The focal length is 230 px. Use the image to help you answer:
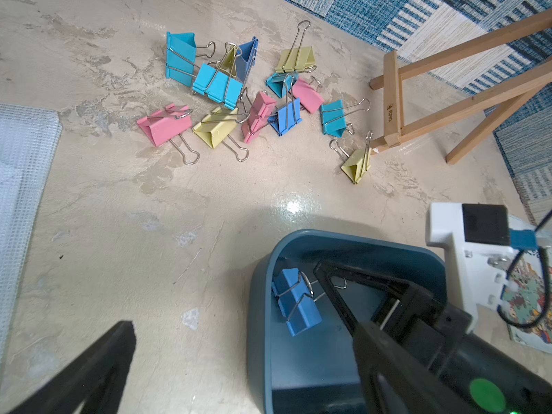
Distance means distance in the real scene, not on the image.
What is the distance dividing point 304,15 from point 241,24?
6.47 inches

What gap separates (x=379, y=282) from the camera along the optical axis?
0.693ft

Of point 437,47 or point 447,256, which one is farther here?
point 437,47

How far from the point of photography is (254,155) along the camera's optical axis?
11.46 inches

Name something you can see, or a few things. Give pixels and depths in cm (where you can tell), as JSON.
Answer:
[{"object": "blue binder clip", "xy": [296, 304], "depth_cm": 22.6}, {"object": "box", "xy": [348, 345]}]

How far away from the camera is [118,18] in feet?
0.85

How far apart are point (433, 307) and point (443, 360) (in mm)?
29

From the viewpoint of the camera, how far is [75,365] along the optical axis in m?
0.06

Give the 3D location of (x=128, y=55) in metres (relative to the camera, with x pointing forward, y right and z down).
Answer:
(0.250, -0.174, -0.168)

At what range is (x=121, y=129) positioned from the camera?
8.73 inches

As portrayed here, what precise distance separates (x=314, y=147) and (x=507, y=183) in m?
0.55

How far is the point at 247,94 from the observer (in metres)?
0.32

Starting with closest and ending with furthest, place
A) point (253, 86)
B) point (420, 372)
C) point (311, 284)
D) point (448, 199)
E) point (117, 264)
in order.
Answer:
1. point (420, 372)
2. point (117, 264)
3. point (311, 284)
4. point (253, 86)
5. point (448, 199)

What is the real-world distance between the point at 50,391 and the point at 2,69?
29.0cm

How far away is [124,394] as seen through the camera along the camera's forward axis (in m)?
0.17

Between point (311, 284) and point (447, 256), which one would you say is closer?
point (447, 256)

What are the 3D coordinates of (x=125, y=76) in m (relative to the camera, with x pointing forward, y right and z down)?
(0.241, -0.171, -0.139)

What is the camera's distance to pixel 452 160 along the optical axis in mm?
503
